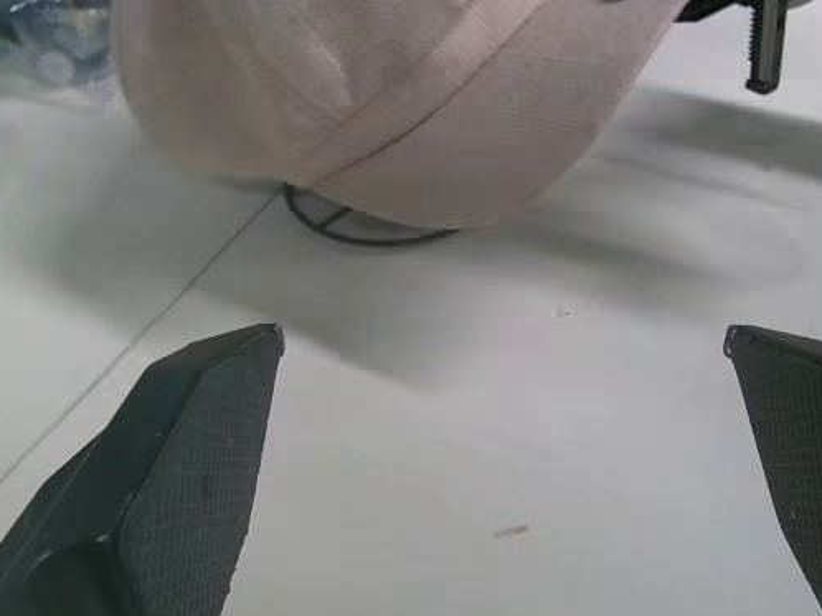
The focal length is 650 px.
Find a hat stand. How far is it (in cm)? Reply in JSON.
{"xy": [337, 223], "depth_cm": 34.9}
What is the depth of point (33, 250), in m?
0.34
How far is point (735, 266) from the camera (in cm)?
33.0
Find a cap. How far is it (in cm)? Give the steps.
Pixel: (415, 58)
Opposite edges: (118, 61), (646, 61)
Span in the image = 646 - 118 = 528 px
Real span: about 19.9 cm
Depth = focal length * real span / span in the image = 650 * 19.9 / 528 = 24.5 cm
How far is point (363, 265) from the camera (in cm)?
33.0
